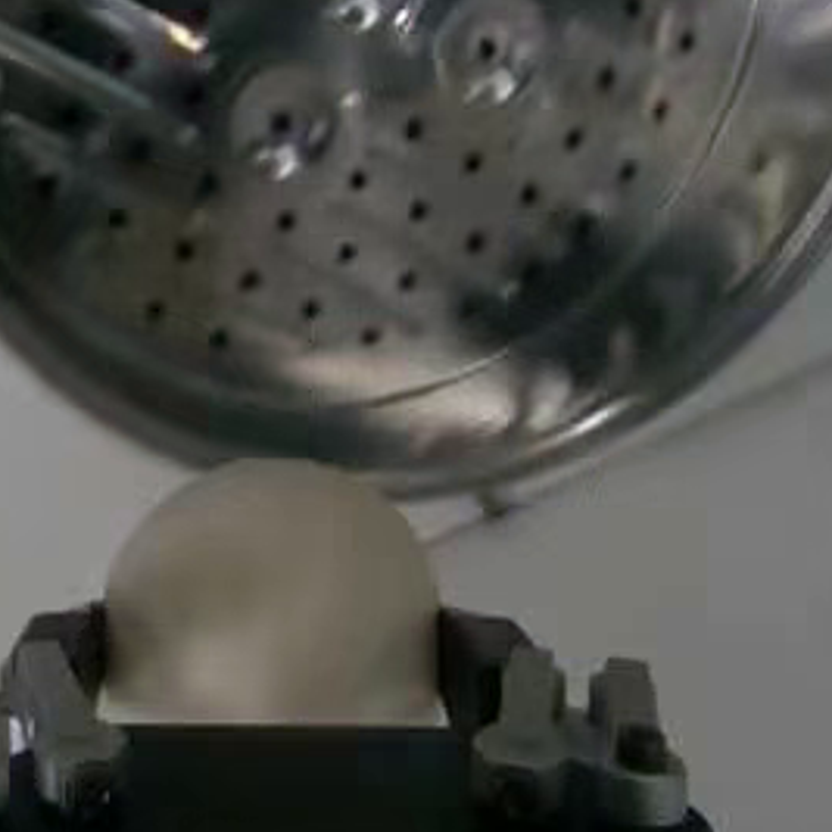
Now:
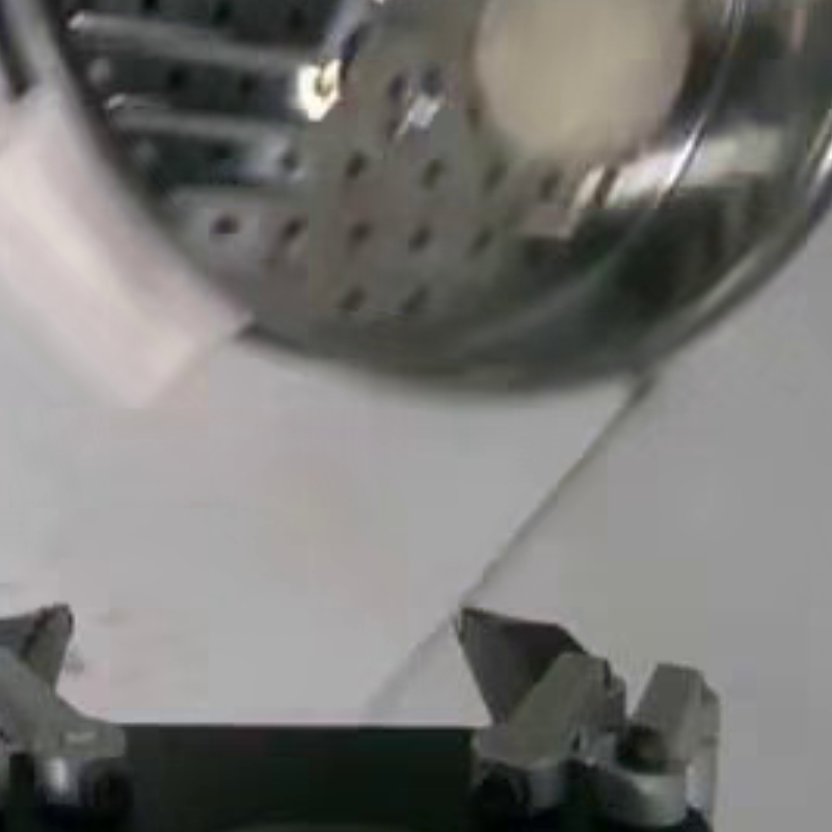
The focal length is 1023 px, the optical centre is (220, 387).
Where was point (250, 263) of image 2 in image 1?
[63, 232]
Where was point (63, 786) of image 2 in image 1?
on the gripper
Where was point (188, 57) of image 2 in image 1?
[72, 5]
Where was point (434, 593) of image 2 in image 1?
hidden
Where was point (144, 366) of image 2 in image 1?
out of view
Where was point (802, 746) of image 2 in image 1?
out of view
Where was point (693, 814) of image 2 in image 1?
on the gripper
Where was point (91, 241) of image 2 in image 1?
out of view
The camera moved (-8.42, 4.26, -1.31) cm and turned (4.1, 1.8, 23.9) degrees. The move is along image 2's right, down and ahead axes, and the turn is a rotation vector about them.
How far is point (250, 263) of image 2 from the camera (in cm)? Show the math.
In image 1: (63, 232)
Lens distortion: small
With the camera's turn undone = (63, 232) rotated by (-4.1, -1.8, -23.9) degrees = (-3, 387)
Parallax in x = -3 - 250 = -253 px
Pixels from centre = -3 - 220 = -223 px
Depth = (focal length * move right - pixels from centre * move ahead) / parallax = (1023 * (-8.42) - (-223) * (-1.31)) / (-253) = (-8613.66 - 292.13) / (-253) = -8905.79 / (-253) = 35.2 cm
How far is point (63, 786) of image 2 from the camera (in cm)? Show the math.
In image 1: it moves with the camera, so can't triangulate
Depth ≈ 14.4 cm
